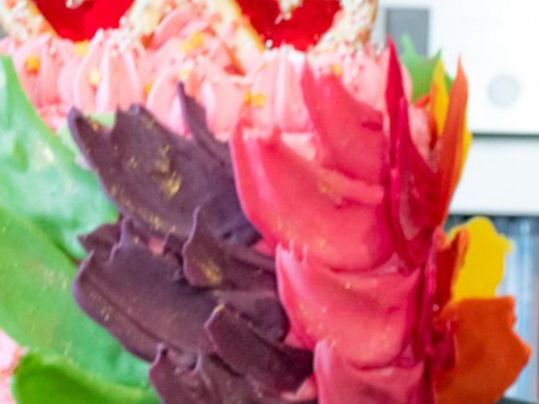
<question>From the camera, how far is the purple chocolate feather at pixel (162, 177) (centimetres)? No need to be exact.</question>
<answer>approx. 77 cm</answer>
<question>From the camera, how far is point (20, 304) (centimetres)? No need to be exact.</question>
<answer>approx. 77 cm</answer>
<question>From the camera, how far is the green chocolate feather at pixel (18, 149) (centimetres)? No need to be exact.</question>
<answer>approx. 79 cm</answer>
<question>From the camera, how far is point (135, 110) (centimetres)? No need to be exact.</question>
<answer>approx. 77 cm</answer>
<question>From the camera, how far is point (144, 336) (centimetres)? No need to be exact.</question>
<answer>approx. 76 cm</answer>
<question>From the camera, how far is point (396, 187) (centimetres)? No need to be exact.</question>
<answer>approx. 78 cm</answer>
